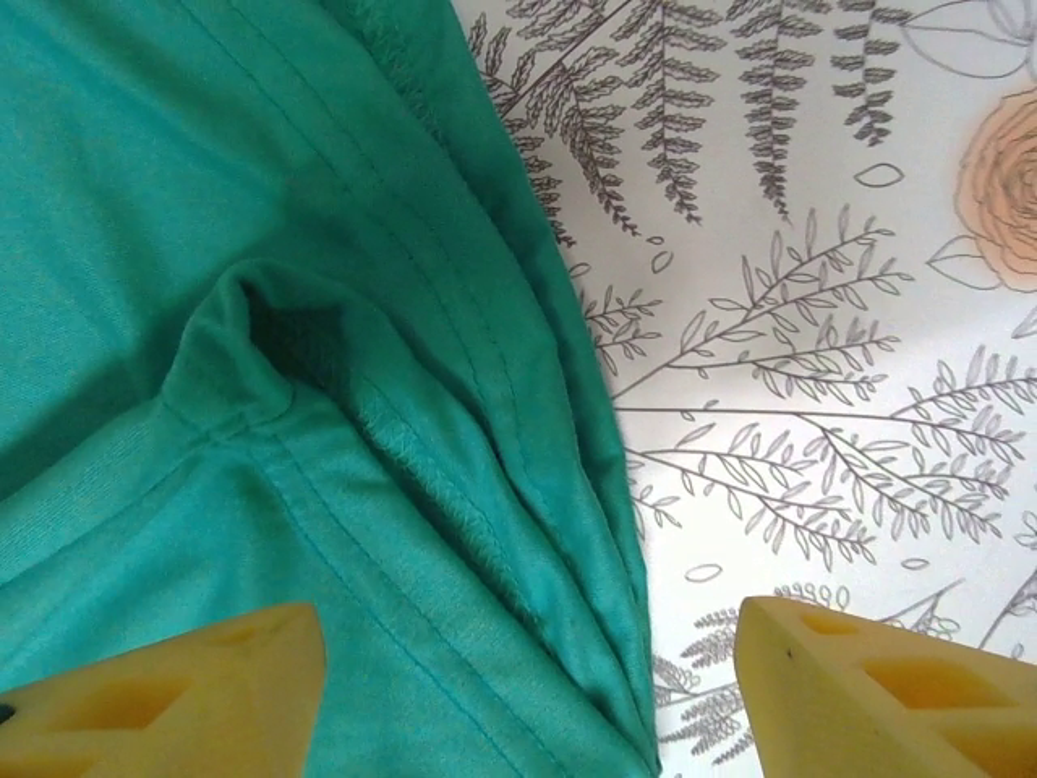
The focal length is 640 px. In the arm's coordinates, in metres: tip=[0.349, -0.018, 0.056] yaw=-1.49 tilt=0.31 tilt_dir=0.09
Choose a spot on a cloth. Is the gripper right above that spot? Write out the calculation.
Cloth: pixel (297, 355)
Where the gripper would land: (529, 538)
Gap right in the picture ≈ -0.045 m
Gap up in the picture ≈ 0.039 m
Picture right, in the arm's axes = (cos(yaw), sin(yaw)) = (cos(-1.49), sin(-1.49)) = (0.081, -0.997)
Picture up, in the arm's axes = (-sin(yaw), cos(yaw)) = (0.997, 0.081)
Move = gap right * picture right + gap up * picture up = -0.045 * (0.081, -0.997) + 0.039 * (0.997, 0.081) = (0.035, 0.048) m
New position = tip + move = (0.349, -0.018) + (0.035, 0.048) = (0.384, 0.030) m
Distance to move = sqrt(0.035^2 + 0.048^2) = 0.059 m
Lined up (within 0.02 m)? 0.059 >= 0.02, so no
